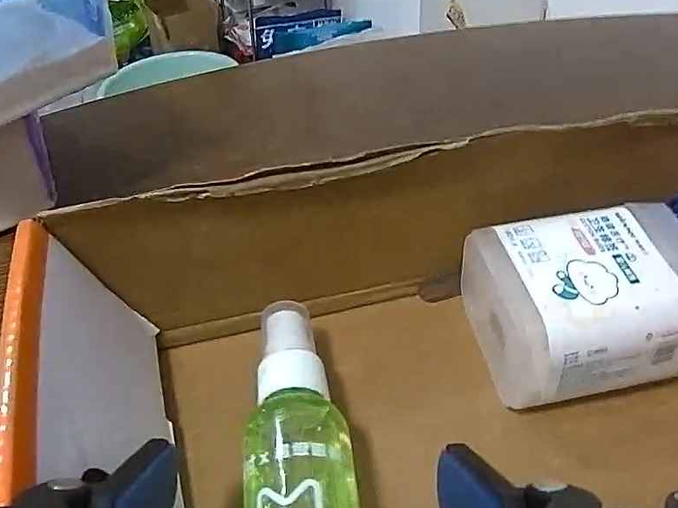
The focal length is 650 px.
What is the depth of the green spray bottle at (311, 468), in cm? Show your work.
Actual size ≈ 3.0 cm
Opposite edges: (242, 472), (355, 467)
Apparent size = √((355 − 242)² + (472 − 467)²) = 113 px
Depth = focal length × actual size / apparent size = 650 × 3.0 / 113 = 17.3 cm
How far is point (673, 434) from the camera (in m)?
0.198
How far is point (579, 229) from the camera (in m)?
0.210
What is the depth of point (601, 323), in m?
0.185
